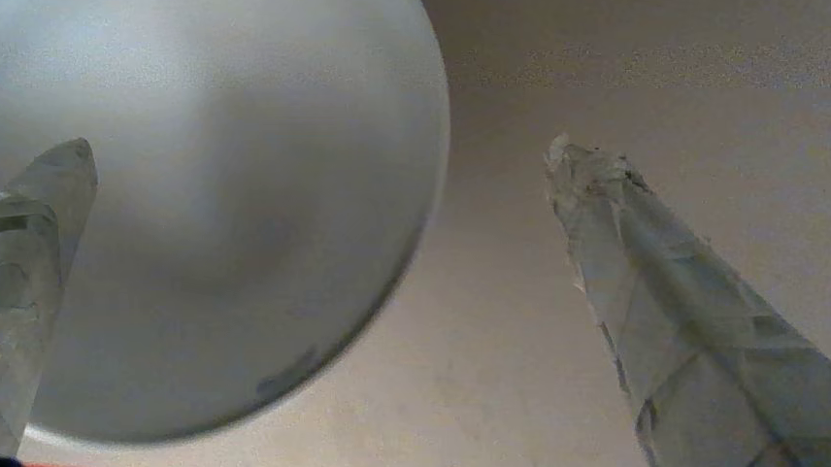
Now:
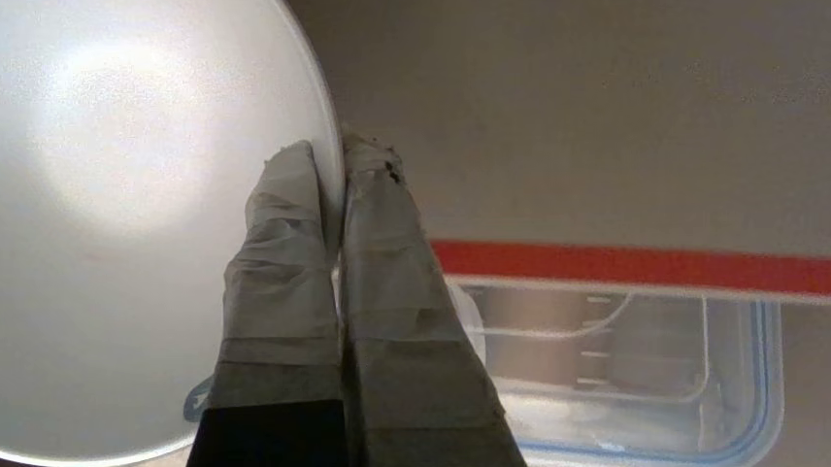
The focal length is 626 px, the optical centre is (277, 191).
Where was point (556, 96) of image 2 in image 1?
[577, 328]
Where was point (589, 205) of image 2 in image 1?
[624, 463]
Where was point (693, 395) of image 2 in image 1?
out of view
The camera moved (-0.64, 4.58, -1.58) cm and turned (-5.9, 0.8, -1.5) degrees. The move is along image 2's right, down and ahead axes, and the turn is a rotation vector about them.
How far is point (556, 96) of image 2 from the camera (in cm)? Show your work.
Same point in image 1: (577, 328)
Lens distortion: small
Without the rotation = (577, 328) rotated by (5.9, -0.8, 1.5) degrees = (558, 269)
Disparity in y = 269 - 96 = 173 px
Pixels from centre = 269 - 191 = 78 px
Depth = (focal length × move down - pixels from centre × move ahead) / disparity = (626 × 4.58 - 78 × (-1.58)) / 173 = (2867.08 - (-123.24)) / 173 = 2990.32 / 173 = 17.3 cm
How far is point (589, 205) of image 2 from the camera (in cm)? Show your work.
Same point in image 1: (624, 463)
Lens distortion: small
Without the rotation = (624, 463) rotated by (5.9, -0.8, 1.5) degrees = (594, 396)
Disparity in y = 396 - 205 = 191 px
Pixels from centre = 396 - 191 = 205 px
Depth = (focal length × move down - pixels from centre × move ahead) / disparity = (626 × 4.58 - 205 × (-1.58)) / 191 = (2867.08 - (-323.9)) / 191 = 3190.98 / 191 = 16.7 cm
